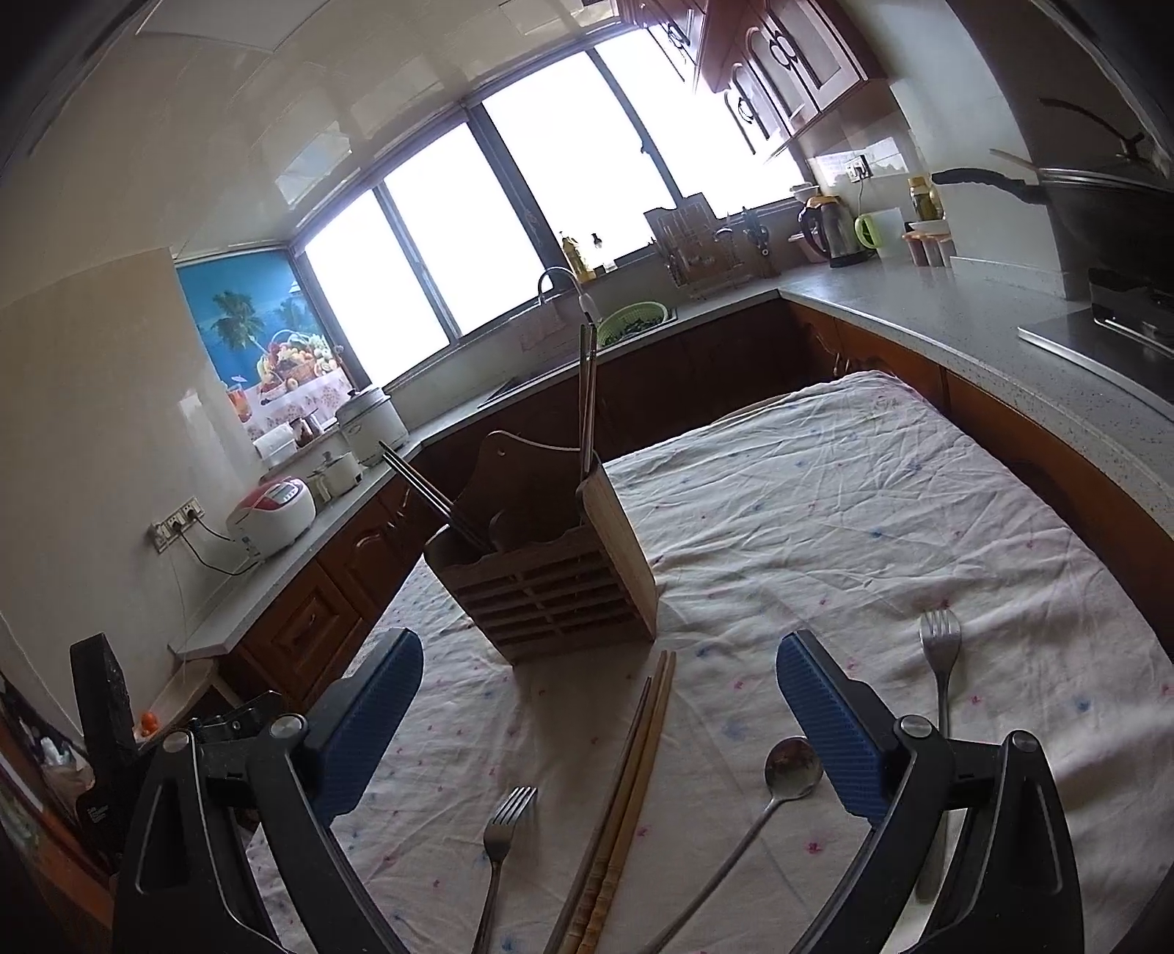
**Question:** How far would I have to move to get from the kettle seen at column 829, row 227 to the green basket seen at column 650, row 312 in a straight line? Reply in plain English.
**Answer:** Measured point to point, the kettle seen at column 829, row 227 and the green basket seen at column 650, row 312 are 30.2 inches apart.

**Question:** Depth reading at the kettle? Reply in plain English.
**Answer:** In this image, the depth of the kettle is roughly 43.9 inches.

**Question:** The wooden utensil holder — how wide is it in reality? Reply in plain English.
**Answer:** Measured across, the wooden utensil holder comes to 6.1 inches.

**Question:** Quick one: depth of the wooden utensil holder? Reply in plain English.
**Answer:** Judging by eye, the wooden utensil holder is 12.8 inches from the camera.

